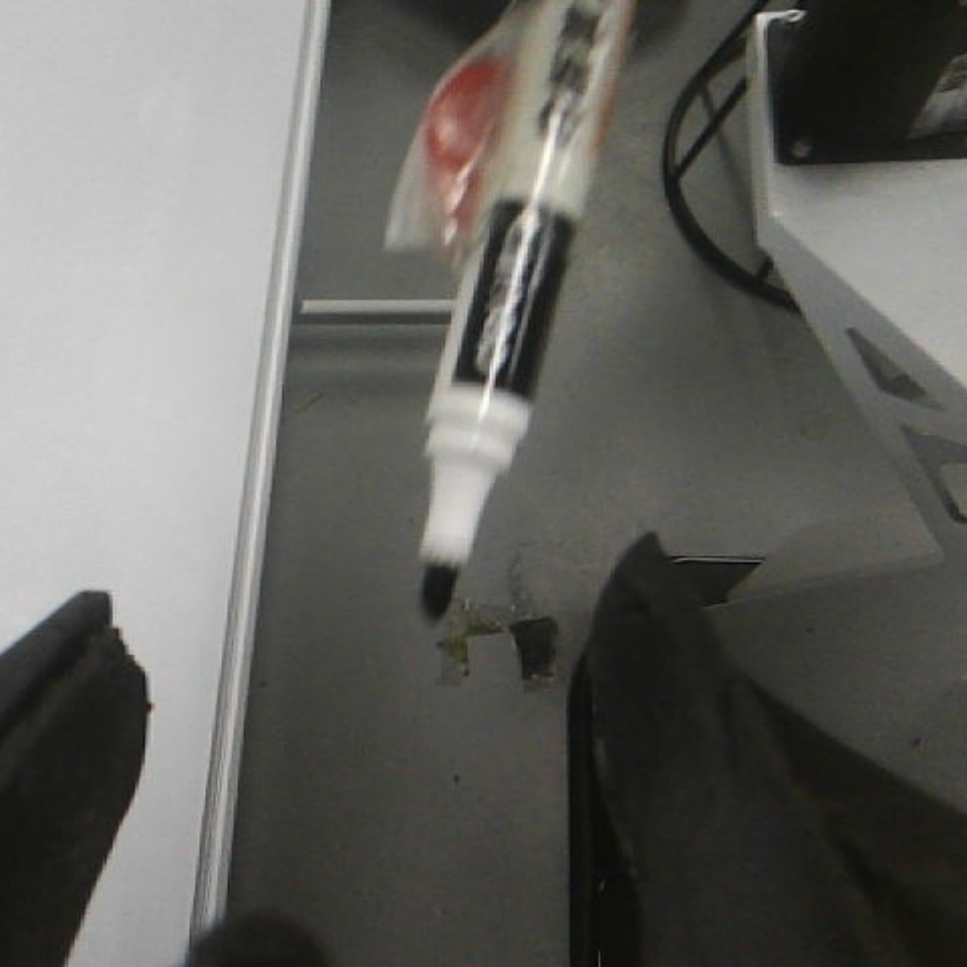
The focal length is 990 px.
The approach-axis offset between the TCP and the marker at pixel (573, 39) is 7.1 centimeters.
In this image, the whiteboard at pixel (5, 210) sits on the gripper's left.
Aligning the claw with the marker in the end effector's frame takes 3.4 centimeters right and 7.6 centimeters up.
For pointing at the whiteboard, the required shift in the wrist image is up.
